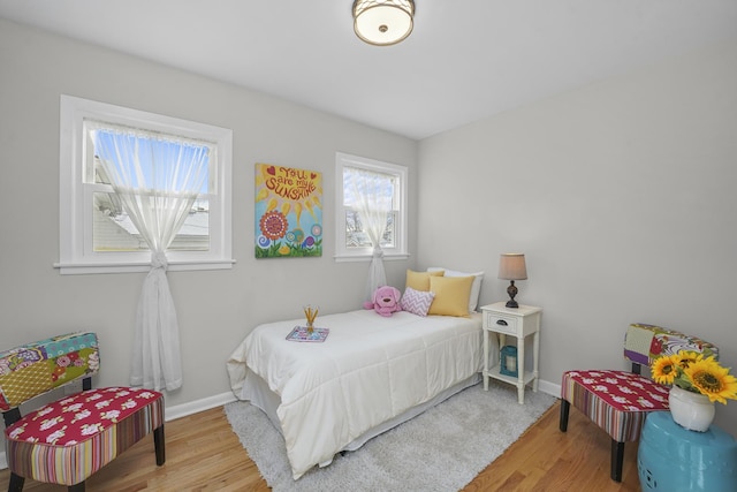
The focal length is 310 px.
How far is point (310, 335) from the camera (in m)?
2.334
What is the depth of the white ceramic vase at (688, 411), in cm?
146.1
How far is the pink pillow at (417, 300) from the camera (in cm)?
305.5
